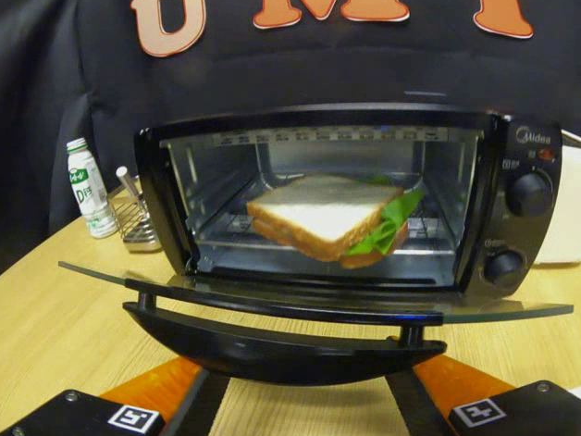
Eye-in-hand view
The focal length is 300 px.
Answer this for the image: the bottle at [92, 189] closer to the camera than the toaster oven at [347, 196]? no
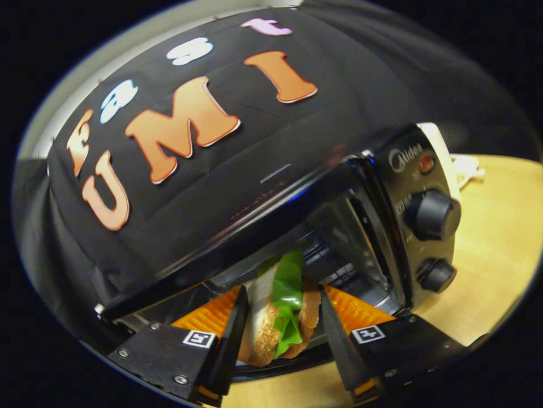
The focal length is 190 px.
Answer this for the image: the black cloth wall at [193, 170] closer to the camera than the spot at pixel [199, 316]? no
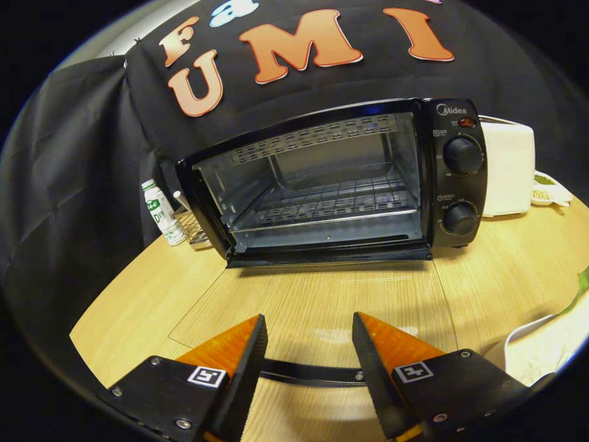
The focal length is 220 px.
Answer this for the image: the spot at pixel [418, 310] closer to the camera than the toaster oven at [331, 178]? yes
